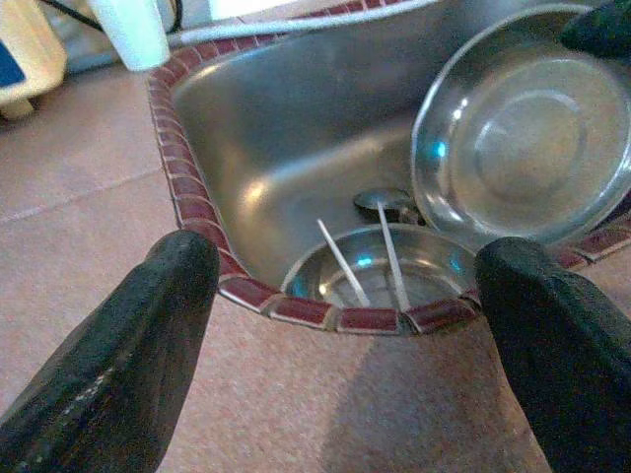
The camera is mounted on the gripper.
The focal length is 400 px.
camera to the point at (261, 375) distance pls
Roughly is fine. Answer: Maybe 111 mm.
camera to the point at (379, 384) distance pls
Roughly is fine. Answer: Maybe 104 mm.
camera to the point at (521, 269) distance pls
Roughly is fine. Answer: Maybe 81 mm.
camera to the point at (163, 249) distance pls
Roughly is fine. Answer: Maybe 85 mm.
camera to the point at (395, 458) distance pls
Roughly is fine. Answer: Maybe 91 mm.
camera to the point at (196, 253) distance pls
Roughly is fine. Answer: Maybe 88 mm.
How much distance lies between the point at (521, 269) and the point at (163, 249), point to point? Roughly is fine. Answer: roughly 75 mm
